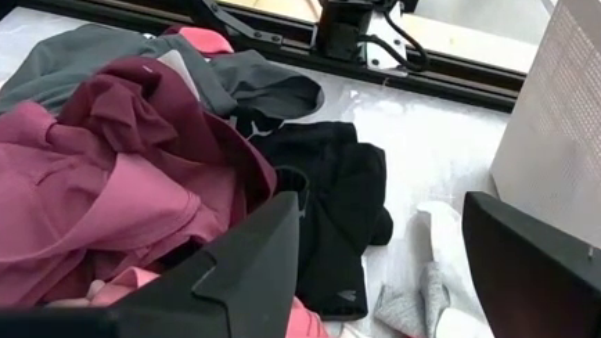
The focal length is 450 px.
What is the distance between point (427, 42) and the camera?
0.596 meters

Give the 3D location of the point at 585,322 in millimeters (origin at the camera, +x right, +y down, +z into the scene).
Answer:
(39, 21, 60)

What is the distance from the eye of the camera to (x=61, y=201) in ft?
0.821

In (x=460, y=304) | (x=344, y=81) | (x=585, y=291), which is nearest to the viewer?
(x=585, y=291)

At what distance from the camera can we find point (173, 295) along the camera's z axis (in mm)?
64

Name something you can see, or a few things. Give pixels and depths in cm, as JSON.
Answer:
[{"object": "black garment", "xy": [338, 197], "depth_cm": 35.2}]

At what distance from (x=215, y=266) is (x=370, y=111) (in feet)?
1.433

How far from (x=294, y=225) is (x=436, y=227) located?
12.27 inches

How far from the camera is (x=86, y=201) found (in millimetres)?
254

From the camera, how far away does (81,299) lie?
0.249 meters

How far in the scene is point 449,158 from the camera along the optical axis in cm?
46.5

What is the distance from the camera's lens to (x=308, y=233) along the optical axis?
0.320 metres

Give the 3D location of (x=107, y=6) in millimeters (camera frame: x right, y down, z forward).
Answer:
(-214, -181, 508)

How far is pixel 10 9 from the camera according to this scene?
0.496m

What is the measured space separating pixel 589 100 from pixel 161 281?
0.962 ft

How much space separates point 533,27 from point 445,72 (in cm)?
232.0

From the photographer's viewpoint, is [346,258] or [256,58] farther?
[256,58]

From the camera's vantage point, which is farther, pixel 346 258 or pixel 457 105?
pixel 457 105
